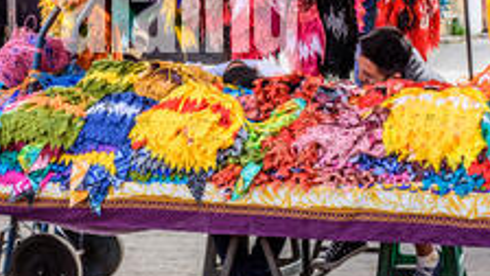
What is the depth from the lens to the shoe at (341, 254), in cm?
629.7
